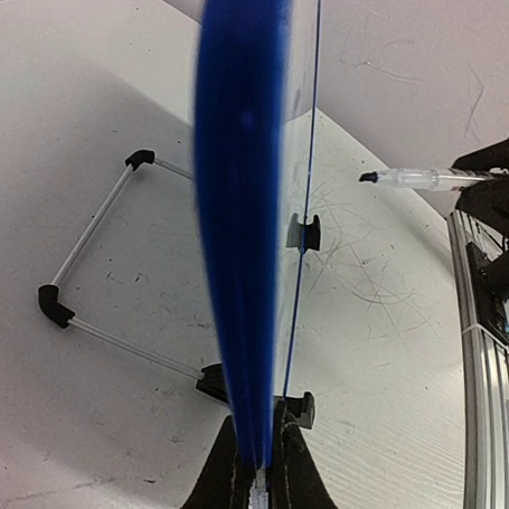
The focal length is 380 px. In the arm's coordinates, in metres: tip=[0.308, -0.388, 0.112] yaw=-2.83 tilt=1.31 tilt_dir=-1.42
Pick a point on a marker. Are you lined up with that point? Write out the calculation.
Marker: pixel (446, 179)
Spot straight below the gripper: (150, 476)
Error right in the picture: about 0.053 m
Error up in the picture: about 0.086 m
Picture right, in the arm's axes = (cos(yaw), sin(yaw)) = (cos(-2.83), sin(-2.83)) = (-0.952, -0.307)
Picture up, in the arm's axes = (-sin(yaw), cos(yaw)) = (0.307, -0.952)
Move = error right * picture right + error up * picture up = 0.053 * (-0.952, -0.307) + 0.086 * (0.307, -0.952) = (-0.024, -0.098) m
New position = tip + move = (0.308, -0.388) + (-0.024, -0.098) = (0.284, -0.486) m
Length of the move = sqrt((-0.024)^2 + (-0.098)^2) = 0.101 m
Lined up (within 0.02 m)? 0.101 >= 0.02, so no
